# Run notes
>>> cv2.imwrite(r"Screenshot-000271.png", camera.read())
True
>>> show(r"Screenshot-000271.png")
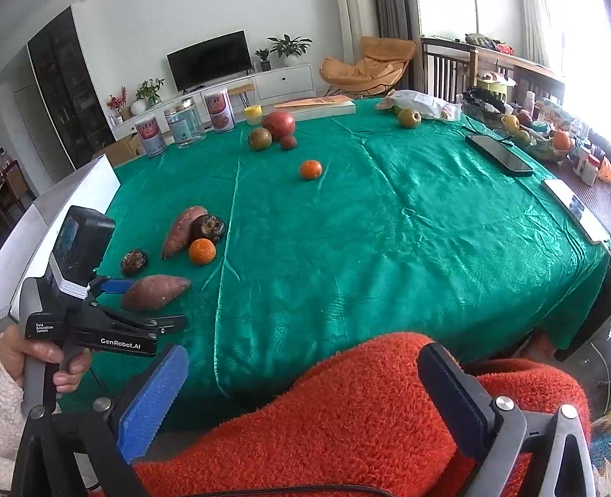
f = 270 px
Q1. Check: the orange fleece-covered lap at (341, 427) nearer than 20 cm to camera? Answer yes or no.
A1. yes

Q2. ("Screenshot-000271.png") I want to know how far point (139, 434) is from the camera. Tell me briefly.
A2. It's 5.8 cm away.

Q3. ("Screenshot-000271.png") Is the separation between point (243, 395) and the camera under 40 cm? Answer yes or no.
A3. yes

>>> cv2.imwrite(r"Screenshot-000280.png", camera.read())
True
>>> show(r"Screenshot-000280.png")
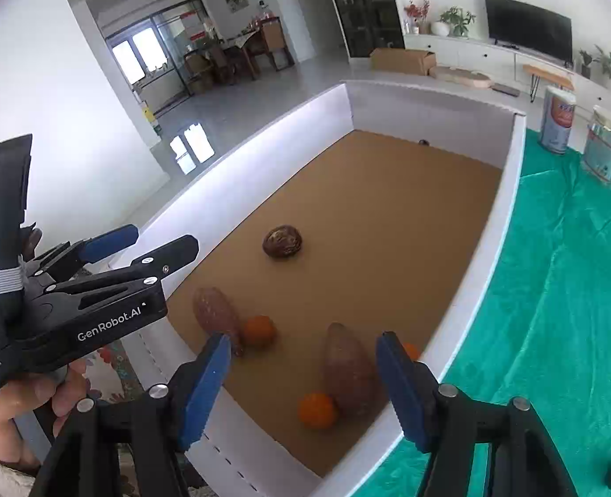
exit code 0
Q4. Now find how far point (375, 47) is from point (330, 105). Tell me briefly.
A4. I get 290.2 cm.

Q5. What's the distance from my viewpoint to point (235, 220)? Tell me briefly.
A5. Somewhere near 37.8 cm.

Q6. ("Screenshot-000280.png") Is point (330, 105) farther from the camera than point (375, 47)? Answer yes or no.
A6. no

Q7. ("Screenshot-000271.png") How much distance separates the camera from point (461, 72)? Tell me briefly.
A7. Its depth is about 148.9 cm.

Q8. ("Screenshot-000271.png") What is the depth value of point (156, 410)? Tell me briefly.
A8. Close to 7.1 cm.

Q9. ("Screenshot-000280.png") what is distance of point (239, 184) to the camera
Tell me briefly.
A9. That's 35.6 cm.

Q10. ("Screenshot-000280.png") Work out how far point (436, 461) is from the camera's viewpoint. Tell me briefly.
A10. 4.3 cm or so.

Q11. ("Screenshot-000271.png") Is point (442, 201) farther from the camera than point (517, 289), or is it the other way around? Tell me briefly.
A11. Point (442, 201) sits farther back.

